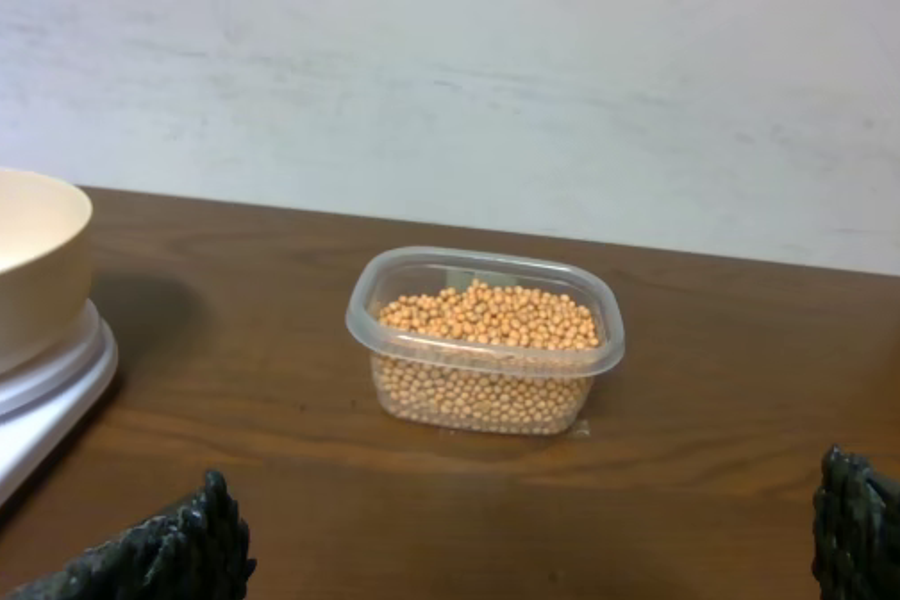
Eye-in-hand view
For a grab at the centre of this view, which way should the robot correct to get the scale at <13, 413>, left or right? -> Left.
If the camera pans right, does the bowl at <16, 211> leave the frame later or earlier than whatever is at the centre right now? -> Earlier.
